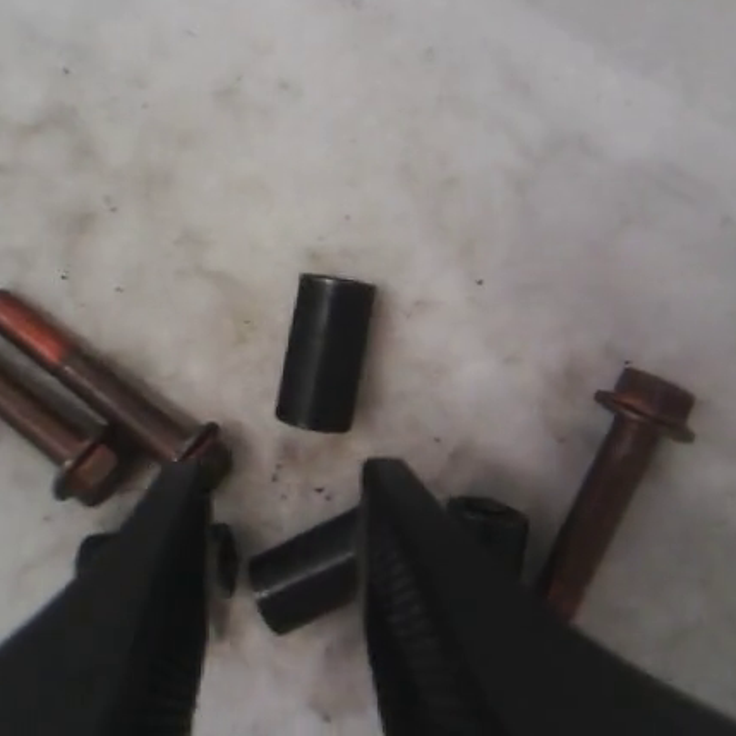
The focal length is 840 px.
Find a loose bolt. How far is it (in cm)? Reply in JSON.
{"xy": [611, 481], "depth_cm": 17.5}
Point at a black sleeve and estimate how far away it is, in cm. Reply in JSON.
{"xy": [311, 572], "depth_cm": 18.1}
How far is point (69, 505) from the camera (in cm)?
20.8
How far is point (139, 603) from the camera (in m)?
0.08
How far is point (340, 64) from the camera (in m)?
0.20
